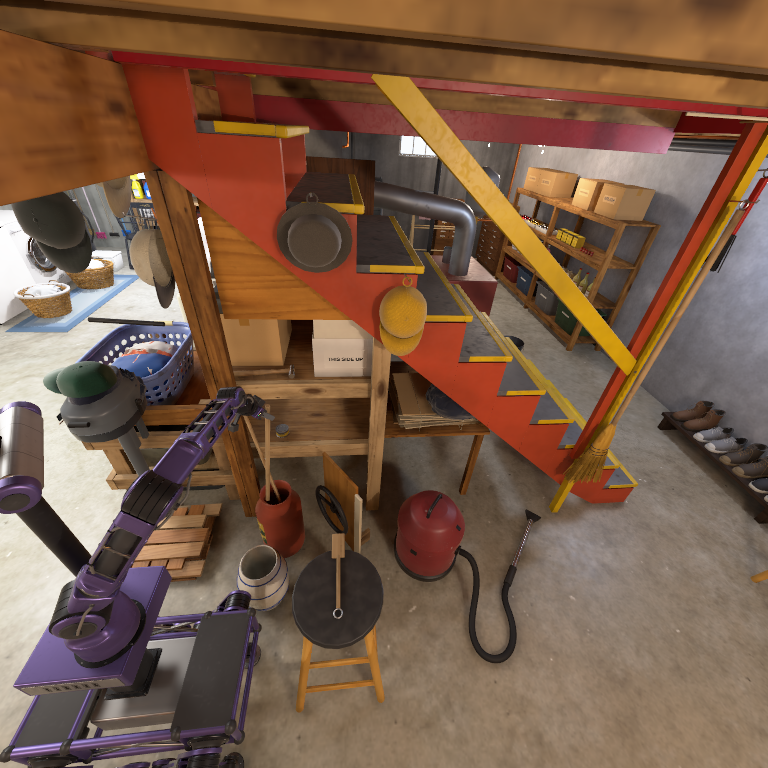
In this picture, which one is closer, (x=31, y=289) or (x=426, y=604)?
(x=426, y=604)

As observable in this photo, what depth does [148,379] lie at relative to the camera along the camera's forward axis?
172.7 cm

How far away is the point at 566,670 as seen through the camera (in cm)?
161.4

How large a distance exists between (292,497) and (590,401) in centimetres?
287.2

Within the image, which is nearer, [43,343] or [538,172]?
[43,343]

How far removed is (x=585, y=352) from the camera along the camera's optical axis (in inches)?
160.65

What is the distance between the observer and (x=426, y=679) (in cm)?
155.7

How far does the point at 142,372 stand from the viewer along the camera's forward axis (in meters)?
1.869

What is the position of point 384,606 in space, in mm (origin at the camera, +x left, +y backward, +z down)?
(-3, -1786, 1132)

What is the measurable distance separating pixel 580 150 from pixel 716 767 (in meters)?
5.524

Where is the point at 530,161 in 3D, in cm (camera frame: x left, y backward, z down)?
(-233.6, -559.4, -354.8)

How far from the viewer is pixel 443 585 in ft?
6.186

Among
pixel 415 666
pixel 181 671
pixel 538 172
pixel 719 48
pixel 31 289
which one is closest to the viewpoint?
pixel 719 48

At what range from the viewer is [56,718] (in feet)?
3.363

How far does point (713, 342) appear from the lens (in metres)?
2.870

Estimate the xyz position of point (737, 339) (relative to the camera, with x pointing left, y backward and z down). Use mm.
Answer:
(-2715, -2695, -342)

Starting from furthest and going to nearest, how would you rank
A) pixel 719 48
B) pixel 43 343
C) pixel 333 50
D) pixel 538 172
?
pixel 538 172 → pixel 43 343 → pixel 333 50 → pixel 719 48

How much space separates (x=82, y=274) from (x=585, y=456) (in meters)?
5.898

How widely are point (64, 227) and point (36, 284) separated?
4.177 m

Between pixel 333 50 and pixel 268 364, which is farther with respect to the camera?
pixel 268 364

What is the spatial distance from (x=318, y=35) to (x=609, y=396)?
1.794 meters

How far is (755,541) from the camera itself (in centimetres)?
221.0

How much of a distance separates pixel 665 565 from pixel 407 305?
220.2 cm
